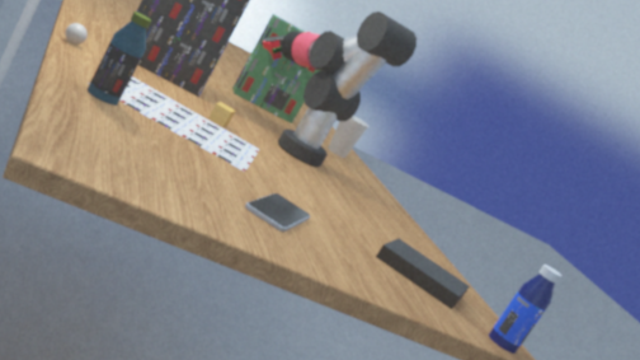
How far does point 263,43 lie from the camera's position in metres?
1.792

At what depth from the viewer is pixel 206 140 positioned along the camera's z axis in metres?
1.320

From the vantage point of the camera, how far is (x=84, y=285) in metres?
1.990

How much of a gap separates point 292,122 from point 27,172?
3.683 ft

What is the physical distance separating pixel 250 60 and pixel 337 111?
38.3 centimetres

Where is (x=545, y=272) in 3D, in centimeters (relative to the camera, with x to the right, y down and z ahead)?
(33.5, 13.8, 113.2)

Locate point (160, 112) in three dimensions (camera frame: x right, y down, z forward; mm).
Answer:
(-280, -118, 1326)

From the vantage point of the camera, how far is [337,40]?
1.532m

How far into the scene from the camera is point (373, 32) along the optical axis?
1483mm

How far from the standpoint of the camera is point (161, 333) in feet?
6.494

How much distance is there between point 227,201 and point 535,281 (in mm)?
472

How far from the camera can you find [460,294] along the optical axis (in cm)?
119.6

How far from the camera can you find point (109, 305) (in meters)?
1.966

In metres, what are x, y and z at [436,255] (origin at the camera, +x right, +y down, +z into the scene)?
(0.224, 0.145, 1.469)

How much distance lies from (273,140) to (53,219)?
94.9 cm

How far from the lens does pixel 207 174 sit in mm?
1142
